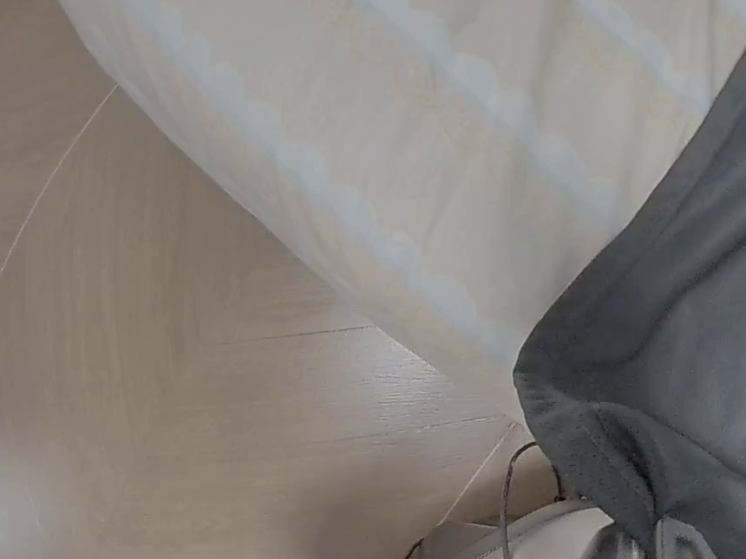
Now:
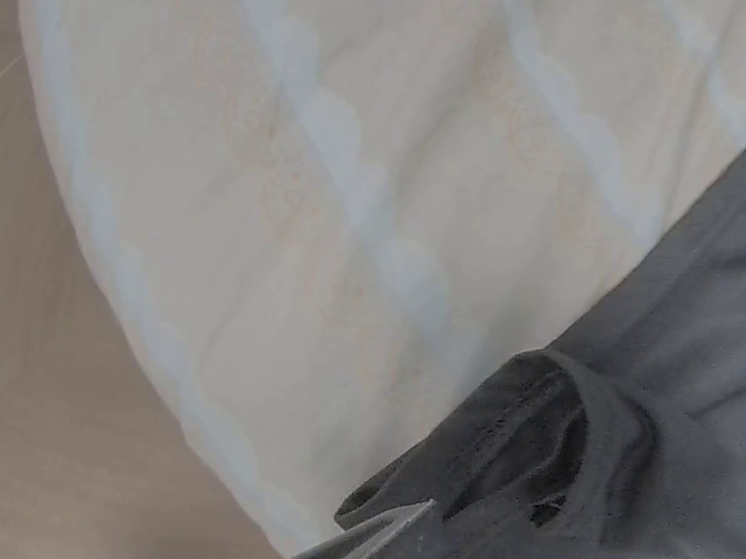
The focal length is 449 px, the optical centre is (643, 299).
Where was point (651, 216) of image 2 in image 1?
[702, 90]
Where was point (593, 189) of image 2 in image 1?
[658, 79]
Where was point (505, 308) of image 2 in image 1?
[621, 167]
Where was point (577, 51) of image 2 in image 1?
out of view
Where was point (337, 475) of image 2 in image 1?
[535, 300]
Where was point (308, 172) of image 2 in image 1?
[469, 105]
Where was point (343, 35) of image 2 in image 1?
[459, 13]
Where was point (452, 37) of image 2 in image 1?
out of view
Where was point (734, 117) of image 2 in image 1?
[743, 8]
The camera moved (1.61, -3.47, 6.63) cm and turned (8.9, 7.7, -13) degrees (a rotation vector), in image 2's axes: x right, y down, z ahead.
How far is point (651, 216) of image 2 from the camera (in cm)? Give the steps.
Match in image 1: (702, 90)
Lens distortion: too large to triangulate
Estimated depth ≈ 16.4 cm
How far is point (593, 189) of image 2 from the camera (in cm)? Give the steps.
Match in image 1: (658, 79)
Lens distortion: too large to triangulate
Estimated depth ≈ 15.3 cm
